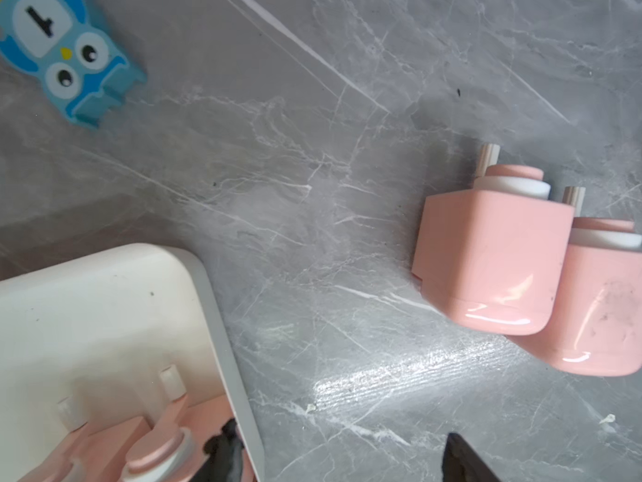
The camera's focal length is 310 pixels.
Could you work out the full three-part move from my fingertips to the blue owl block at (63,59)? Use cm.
15.5 cm left; 10.9 cm up; 14.1 cm forward
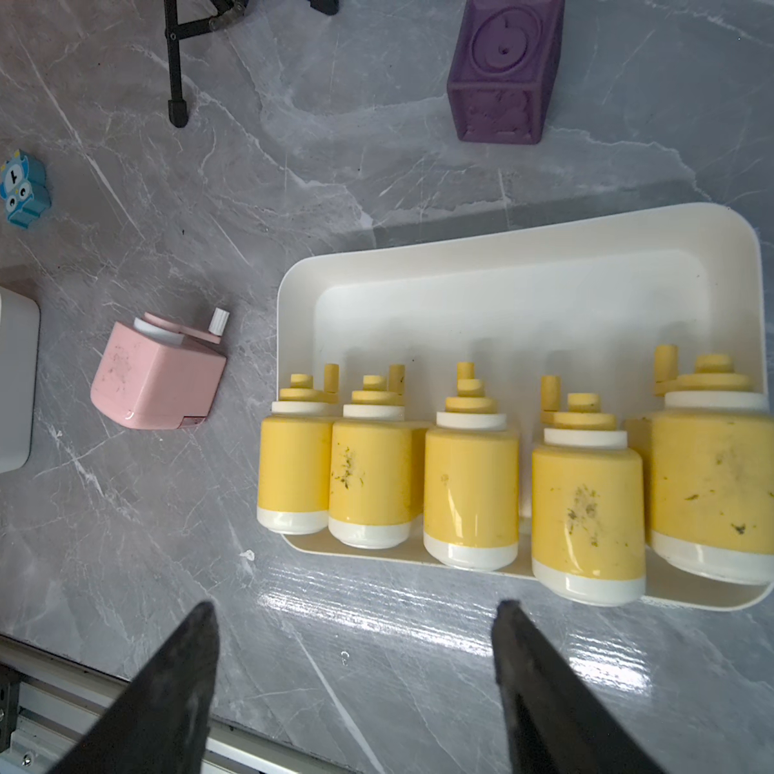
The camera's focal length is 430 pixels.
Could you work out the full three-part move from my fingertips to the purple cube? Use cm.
8.3 cm right; 12.2 cm up; 23.3 cm forward
